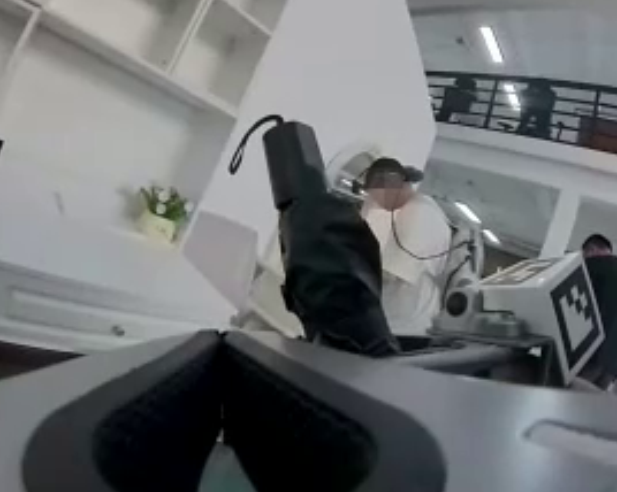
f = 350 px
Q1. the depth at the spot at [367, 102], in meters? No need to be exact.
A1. 2.03

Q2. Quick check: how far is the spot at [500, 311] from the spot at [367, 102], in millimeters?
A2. 2029

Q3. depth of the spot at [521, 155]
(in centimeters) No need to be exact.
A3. 434

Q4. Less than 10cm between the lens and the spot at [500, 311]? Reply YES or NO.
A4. NO

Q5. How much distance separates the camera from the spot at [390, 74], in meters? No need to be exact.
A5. 2.11

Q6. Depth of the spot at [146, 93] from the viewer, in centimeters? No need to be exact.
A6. 109

